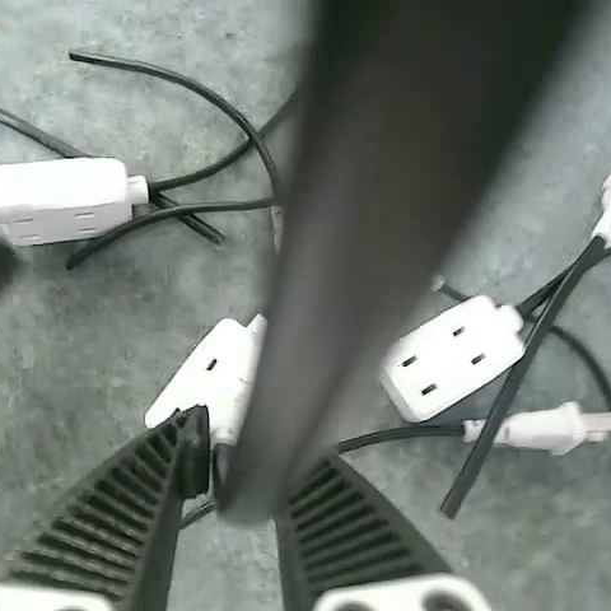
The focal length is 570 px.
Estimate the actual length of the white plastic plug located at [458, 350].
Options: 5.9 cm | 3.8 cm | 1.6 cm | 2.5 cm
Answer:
5.9 cm
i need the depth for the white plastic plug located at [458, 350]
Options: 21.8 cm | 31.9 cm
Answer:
21.8 cm
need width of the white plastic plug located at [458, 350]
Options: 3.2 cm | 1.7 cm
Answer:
3.2 cm
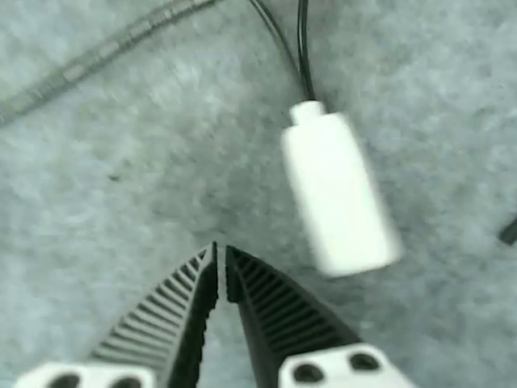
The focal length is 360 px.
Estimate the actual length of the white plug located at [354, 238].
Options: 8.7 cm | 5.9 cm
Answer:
5.9 cm
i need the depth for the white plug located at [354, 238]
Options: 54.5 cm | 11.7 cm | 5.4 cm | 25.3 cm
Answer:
11.7 cm
